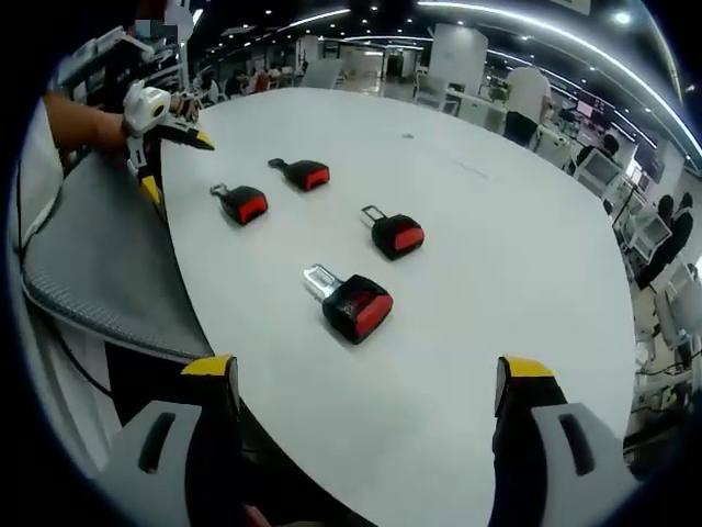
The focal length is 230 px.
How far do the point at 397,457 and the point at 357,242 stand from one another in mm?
237

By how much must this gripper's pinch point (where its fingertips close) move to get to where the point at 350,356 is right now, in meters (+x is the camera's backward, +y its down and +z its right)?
(-0.066, 0.018, -0.010)

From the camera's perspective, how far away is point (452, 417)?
15.7cm

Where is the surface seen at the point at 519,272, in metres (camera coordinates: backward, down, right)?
(-0.283, 0.012, 0.238)

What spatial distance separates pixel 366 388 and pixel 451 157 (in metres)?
0.61

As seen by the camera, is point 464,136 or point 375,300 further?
point 464,136

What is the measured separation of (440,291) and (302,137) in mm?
503

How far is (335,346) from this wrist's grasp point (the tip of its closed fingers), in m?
0.08

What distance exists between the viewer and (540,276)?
28.5 centimetres

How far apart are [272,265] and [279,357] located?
4.26 inches

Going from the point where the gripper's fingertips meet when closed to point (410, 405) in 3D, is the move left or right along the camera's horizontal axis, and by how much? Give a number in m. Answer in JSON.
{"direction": "right", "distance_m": 0.040}

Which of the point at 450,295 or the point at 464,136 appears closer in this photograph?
the point at 450,295

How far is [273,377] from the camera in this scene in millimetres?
170

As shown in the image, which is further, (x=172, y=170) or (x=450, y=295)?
(x=172, y=170)

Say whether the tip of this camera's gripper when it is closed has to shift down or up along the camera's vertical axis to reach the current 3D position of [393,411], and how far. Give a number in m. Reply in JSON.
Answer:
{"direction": "down", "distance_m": 0.057}

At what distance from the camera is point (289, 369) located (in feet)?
0.58

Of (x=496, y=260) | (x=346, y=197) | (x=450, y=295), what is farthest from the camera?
(x=346, y=197)

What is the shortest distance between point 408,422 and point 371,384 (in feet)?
0.15

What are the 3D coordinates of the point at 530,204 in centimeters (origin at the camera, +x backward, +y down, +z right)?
(-46.0, -15.2, 43.9)

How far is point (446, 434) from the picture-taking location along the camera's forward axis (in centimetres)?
14.7

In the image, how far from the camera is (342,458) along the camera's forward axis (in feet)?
0.43

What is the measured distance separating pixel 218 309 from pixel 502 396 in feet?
0.79

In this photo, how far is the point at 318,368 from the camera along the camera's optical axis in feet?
0.59

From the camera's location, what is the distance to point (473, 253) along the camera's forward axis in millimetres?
298

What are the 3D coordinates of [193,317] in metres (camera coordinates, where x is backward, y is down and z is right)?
(-0.192, 0.055, -0.169)

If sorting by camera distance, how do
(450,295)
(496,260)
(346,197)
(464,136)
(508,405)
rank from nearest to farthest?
1. (508,405)
2. (450,295)
3. (496,260)
4. (346,197)
5. (464,136)

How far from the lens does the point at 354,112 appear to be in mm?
732
